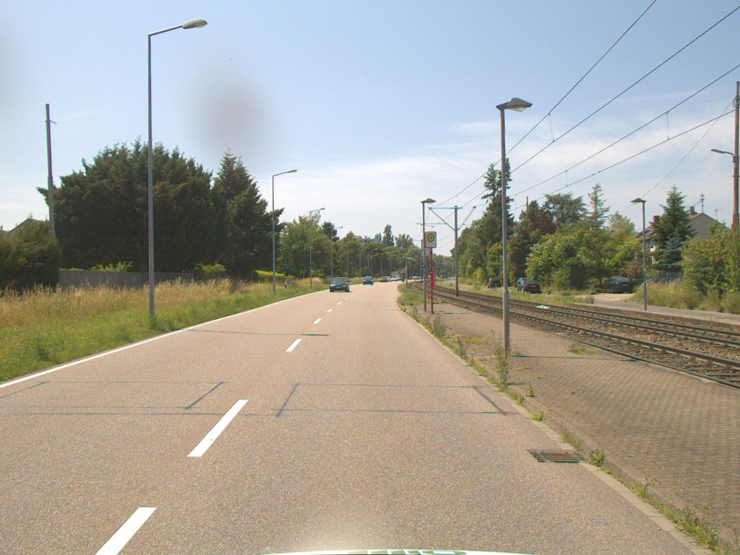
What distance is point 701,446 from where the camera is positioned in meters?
6.58

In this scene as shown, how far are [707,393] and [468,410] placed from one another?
2.91m

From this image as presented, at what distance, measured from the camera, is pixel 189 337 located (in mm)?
18910

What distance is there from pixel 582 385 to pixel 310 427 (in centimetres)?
414

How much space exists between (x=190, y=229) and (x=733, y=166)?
37.3 metres

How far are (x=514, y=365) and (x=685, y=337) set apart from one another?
31.1ft

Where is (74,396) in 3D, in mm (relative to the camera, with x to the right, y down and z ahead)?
(-3791, 1449, 9565)

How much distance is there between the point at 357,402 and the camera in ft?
30.7

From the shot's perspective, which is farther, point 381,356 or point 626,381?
point 381,356

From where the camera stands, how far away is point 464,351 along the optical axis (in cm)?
1491

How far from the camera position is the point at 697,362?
14.7 metres

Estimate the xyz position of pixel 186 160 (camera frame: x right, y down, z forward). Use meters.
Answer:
(-13.74, -8.34, 55.86)

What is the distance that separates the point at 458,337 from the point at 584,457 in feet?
34.8

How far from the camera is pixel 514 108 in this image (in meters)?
14.0

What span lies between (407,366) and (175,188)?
45.9 m

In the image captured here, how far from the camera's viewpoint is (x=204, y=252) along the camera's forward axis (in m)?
60.8

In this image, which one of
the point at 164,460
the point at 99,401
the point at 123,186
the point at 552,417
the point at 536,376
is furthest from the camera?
the point at 123,186

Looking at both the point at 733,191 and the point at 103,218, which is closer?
the point at 733,191

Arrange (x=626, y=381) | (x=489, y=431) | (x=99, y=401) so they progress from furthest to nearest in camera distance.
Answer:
(x=626, y=381), (x=99, y=401), (x=489, y=431)

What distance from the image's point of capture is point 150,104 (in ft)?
72.2

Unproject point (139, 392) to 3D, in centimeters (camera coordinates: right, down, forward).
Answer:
(-304, 145, 989)

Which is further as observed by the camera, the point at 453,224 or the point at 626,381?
the point at 453,224

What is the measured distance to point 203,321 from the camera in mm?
24972
